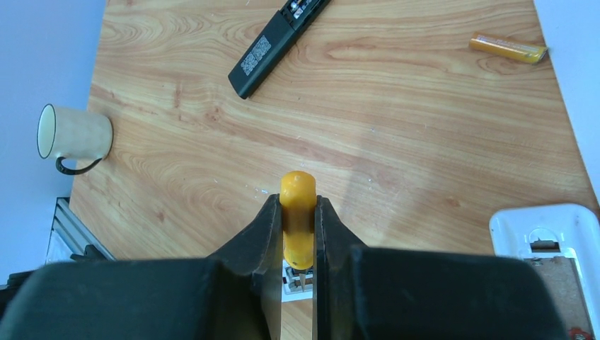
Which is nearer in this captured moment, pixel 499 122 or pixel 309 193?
pixel 309 193

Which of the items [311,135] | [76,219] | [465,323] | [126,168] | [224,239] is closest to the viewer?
[465,323]

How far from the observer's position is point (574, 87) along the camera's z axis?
17.3 cm

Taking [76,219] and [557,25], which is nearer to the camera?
[557,25]

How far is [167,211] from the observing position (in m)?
0.419

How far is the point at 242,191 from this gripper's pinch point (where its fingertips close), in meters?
0.192

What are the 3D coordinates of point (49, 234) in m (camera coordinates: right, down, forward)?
(-0.563, 0.152, 0.685)

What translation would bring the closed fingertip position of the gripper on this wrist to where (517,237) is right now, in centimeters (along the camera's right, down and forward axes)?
(13.2, 2.2, 2.3)

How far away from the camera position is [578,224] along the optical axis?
15.8 centimetres

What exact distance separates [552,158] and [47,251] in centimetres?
90.9

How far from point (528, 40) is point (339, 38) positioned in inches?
5.56

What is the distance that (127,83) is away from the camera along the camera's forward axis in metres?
0.515

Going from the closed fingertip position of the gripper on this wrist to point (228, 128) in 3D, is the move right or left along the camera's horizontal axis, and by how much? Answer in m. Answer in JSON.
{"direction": "left", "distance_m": 0.073}

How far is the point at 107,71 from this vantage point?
0.568 m

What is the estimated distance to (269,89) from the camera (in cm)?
32.0

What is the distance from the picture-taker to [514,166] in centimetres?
19.1

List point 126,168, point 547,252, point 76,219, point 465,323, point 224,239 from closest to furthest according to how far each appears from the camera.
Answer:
point 465,323 < point 547,252 < point 224,239 < point 126,168 < point 76,219

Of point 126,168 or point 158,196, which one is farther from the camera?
point 126,168

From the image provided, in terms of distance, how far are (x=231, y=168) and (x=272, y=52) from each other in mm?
134

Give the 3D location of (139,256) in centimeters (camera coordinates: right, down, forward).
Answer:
(-23.9, 13.3, 45.6)

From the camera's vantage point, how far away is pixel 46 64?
583 mm

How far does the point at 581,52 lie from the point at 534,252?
11.7 cm

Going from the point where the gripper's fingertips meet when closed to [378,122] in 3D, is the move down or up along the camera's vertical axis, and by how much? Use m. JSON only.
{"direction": "up", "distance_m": 0.055}

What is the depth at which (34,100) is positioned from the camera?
58.8cm

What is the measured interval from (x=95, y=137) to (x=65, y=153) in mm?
51

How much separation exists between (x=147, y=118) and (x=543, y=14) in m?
0.475

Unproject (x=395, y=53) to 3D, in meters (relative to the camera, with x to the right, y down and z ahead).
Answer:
(0.079, -0.092, 0.242)
